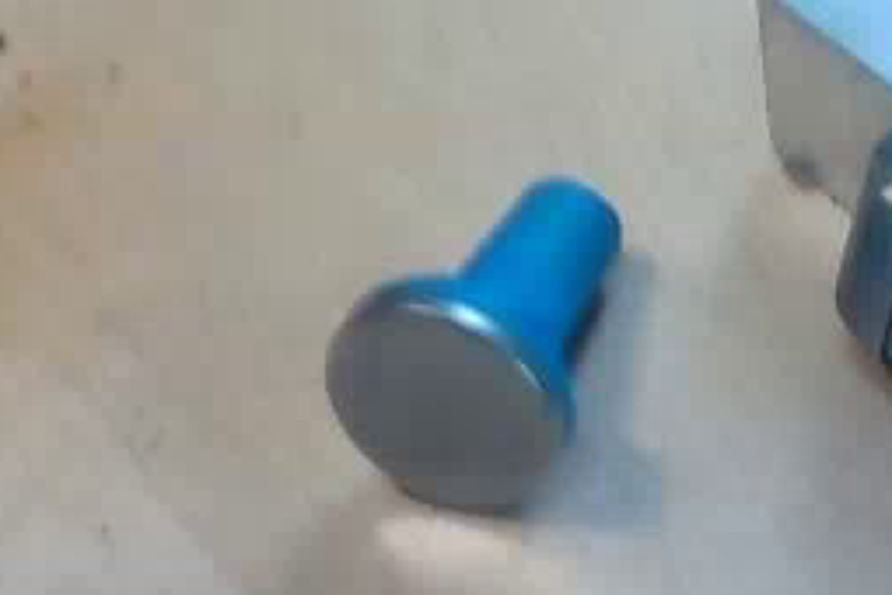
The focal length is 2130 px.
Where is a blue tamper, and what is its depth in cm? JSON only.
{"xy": [446, 365], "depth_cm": 41.2}
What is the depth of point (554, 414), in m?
0.41
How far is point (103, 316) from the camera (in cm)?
48.5
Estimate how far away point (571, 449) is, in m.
0.45
